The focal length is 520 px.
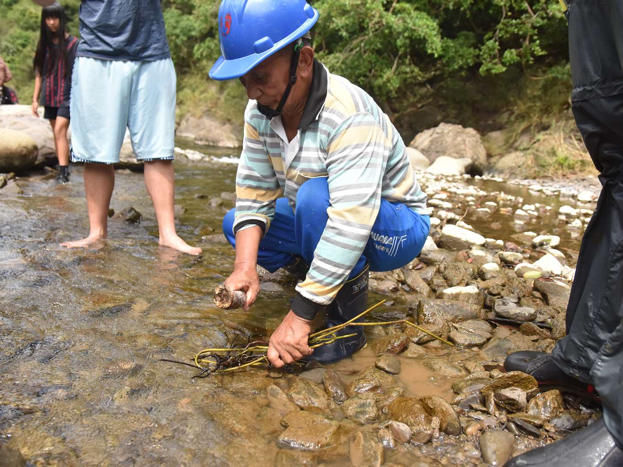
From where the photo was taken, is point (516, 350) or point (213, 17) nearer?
point (516, 350)

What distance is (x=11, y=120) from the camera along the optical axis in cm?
732

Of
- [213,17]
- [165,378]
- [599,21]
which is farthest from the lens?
[213,17]

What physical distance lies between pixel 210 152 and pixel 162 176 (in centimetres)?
873

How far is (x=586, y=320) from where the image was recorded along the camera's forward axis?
1.53m

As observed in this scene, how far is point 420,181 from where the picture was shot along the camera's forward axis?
322 inches

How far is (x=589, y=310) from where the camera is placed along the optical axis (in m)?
1.53

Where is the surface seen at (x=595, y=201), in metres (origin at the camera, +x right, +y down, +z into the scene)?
(3.93, -0.44, 7.10)

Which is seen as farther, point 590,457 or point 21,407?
point 21,407

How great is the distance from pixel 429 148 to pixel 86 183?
336 inches

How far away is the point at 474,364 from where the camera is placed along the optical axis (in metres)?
2.02

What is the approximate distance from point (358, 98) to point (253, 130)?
49 centimetres

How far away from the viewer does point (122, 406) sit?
1588mm

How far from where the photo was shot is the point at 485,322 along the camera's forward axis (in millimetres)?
2456

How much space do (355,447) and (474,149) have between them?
966 centimetres

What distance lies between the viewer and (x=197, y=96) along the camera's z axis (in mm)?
19803

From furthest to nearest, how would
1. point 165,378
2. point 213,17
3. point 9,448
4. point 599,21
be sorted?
point 213,17
point 165,378
point 599,21
point 9,448

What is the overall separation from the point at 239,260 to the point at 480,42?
11.9 meters

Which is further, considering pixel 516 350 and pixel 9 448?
pixel 516 350

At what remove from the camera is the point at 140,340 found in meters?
2.03

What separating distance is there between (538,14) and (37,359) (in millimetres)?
10860

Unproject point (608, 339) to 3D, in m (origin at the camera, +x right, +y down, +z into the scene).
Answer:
(0.74, 0.26, 1.28)

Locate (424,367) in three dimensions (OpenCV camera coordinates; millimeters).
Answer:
(440, 523, 2015)
